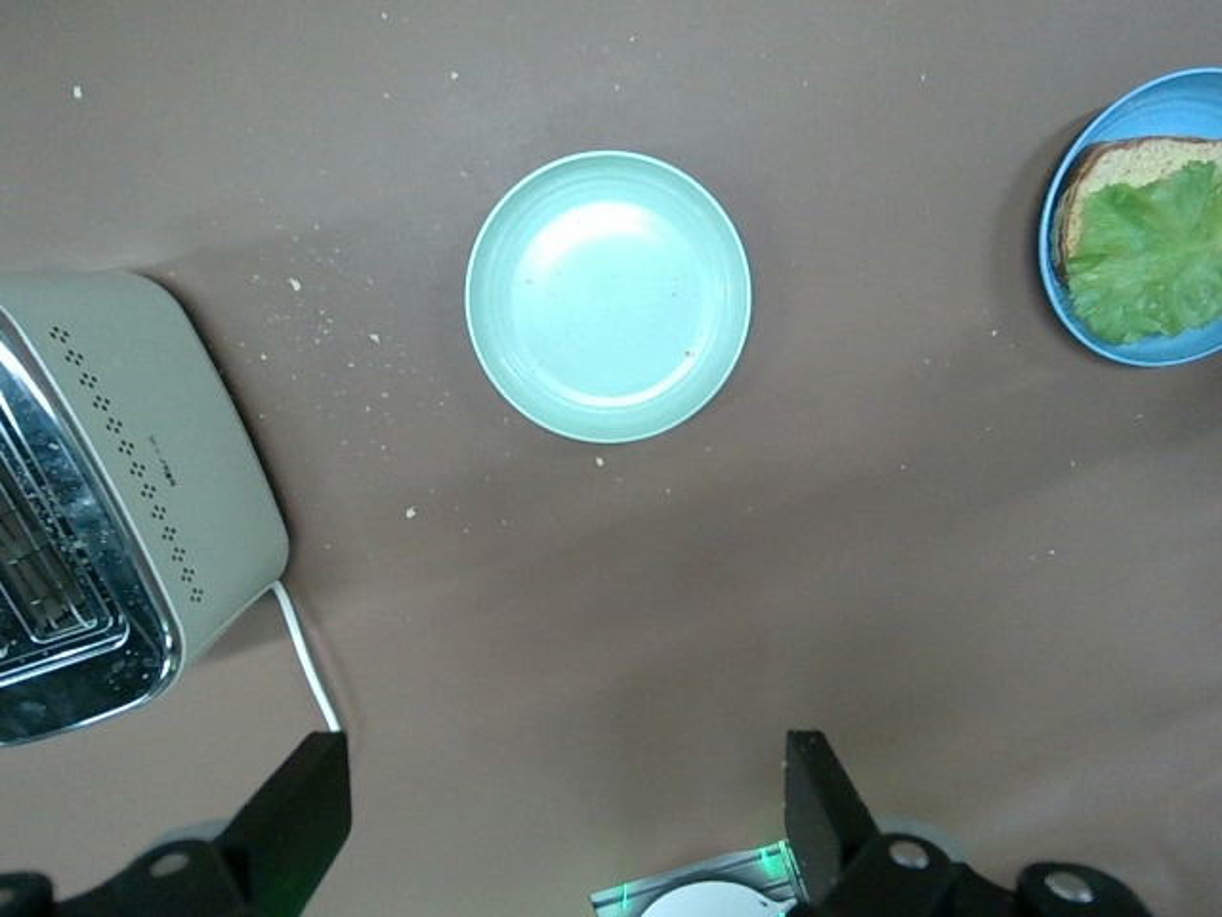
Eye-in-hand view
What's the minimum gripper opening that fits around the pale green plate at pixel [608, 295] in centimetres?
About 20 centimeters.
What depth does the camera see the pale green plate at pixel [608, 295] at in centimetres?
About 53 centimeters.
